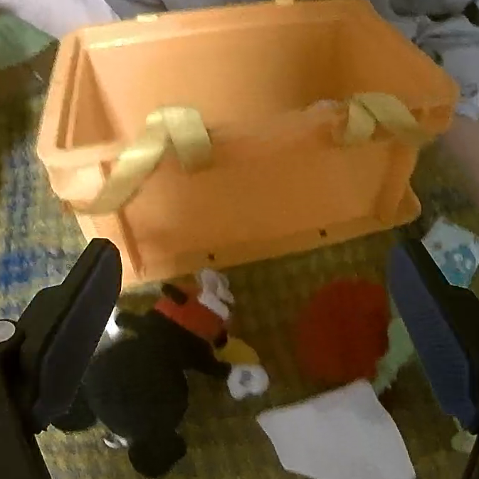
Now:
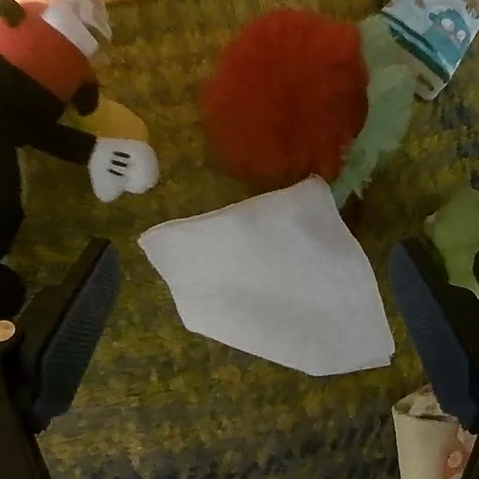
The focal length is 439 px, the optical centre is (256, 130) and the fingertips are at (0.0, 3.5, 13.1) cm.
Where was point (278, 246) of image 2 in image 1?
[339, 420]
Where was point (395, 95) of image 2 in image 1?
[405, 331]
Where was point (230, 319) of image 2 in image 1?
[309, 460]
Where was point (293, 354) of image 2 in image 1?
out of view
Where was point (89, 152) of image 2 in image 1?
[228, 373]
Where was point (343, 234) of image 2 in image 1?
[379, 411]
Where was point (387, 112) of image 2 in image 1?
[401, 341]
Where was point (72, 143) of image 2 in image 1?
[218, 368]
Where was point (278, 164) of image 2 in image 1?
[339, 373]
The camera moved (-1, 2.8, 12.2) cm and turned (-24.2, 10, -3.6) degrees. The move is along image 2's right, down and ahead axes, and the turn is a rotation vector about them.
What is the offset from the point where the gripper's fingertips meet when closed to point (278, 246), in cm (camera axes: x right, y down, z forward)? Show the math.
Same point in image 1: (339, 420)
Lens distortion: too large to triangulate
Estimated depth: about 14.7 cm
Right of the camera = (x - centre x) * depth / focal length = (278 - 256) * 14.7 / 439 = 0.7 cm
Down from the camera = (y - centre y) * depth / focal length = (246 - 130) * 14.7 / 439 = 3.9 cm
Offset = (right, down, depth) - fingertips = (0.7, 3.9, 14.7) - (0.0, 3.5, 13.1) = (0.7, 0.4, 1.6) cm
Between the fingers? maybe
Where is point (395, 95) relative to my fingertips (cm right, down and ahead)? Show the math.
Same point in image 1: (405, 331)
Lens distortion: too large to triangulate
Estimated depth: about 14.8 cm
Right of the camera: about 4.9 cm
Down from the camera: about -1.2 cm
Offset = (right, down, depth) - fingertips = (4.9, -1.2, 14.8) - (0.0, 3.5, 13.1) = (4.9, -4.7, 1.7) cm
Between the fingers? no
